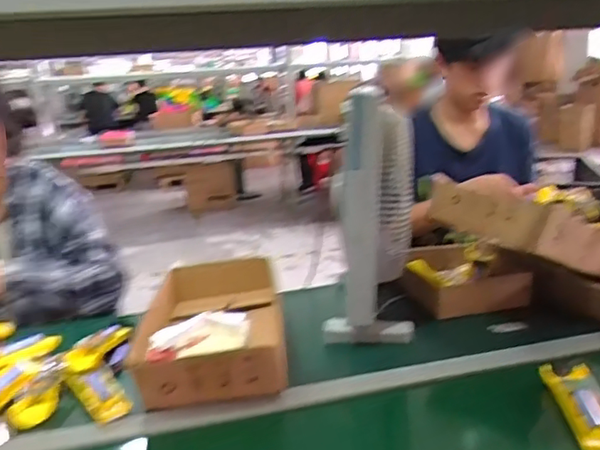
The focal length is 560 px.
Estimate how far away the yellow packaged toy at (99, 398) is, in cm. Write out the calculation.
Opposite edges: (65, 376), (131, 410)
True span ≈ 11.1 cm
Span in the image = √((131 - 65)² + (410 - 376)²) = 74 px
Distance = focal length × true span / span in the image = 560 × 11.1 / 74 = 84.0 cm
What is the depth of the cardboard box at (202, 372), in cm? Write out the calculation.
Opposite edges: (127, 357), (287, 356)
True span ≈ 28.1 cm
Span in the image = √((287 - 127)² + (357 - 356)²) = 160 px
Distance = focal length × true span / span in the image = 560 × 28.1 / 160 = 98.3 cm
